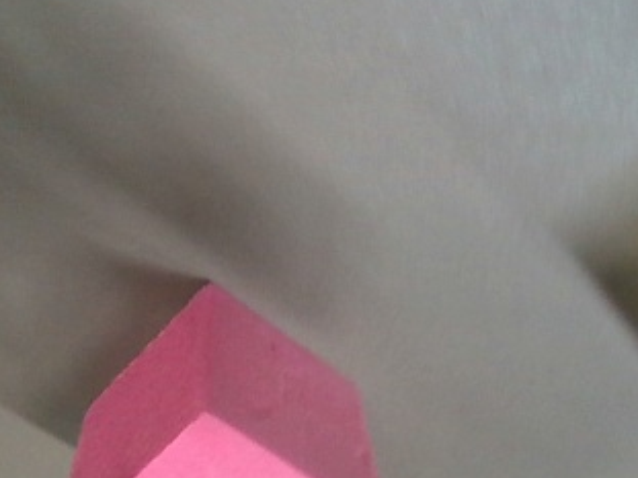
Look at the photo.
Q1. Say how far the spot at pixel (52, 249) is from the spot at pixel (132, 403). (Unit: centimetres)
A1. They're about 4.8 cm apart.

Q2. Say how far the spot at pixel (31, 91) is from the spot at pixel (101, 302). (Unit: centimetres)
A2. They're about 6.2 cm apart.

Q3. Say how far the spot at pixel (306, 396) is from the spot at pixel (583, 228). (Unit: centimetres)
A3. They're about 9.6 cm apart.

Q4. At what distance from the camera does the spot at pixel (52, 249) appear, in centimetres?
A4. Around 22.1 cm.

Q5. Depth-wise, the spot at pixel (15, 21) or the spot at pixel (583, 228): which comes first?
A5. Pretty sure it's the spot at pixel (15, 21).

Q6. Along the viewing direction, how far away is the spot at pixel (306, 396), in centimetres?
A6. 21.7 cm, roughly.

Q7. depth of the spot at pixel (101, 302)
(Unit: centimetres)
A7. About 22.9 cm from the camera.

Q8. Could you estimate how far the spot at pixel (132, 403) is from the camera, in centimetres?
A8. The camera is 21.5 cm from the spot at pixel (132, 403).

